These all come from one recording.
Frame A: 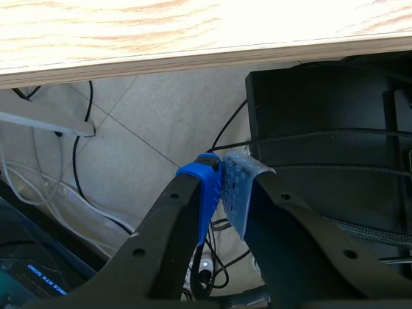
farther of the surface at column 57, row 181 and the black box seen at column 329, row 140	The surface at column 57, row 181.
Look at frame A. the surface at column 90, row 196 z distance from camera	777mm.
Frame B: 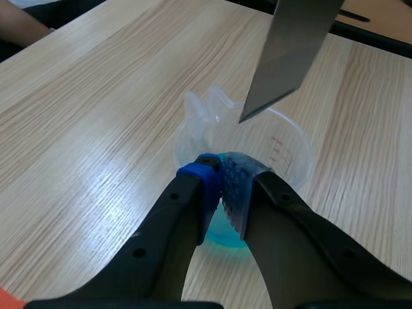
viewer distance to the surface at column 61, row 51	383mm.
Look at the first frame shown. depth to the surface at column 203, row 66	103mm.
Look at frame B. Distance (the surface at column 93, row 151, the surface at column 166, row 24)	261mm.
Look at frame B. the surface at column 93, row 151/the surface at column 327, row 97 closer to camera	The surface at column 93, row 151.
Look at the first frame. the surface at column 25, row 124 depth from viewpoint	469mm.
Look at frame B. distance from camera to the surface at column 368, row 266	64mm.
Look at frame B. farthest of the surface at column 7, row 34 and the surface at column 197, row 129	The surface at column 7, row 34.
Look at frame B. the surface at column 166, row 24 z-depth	448mm.
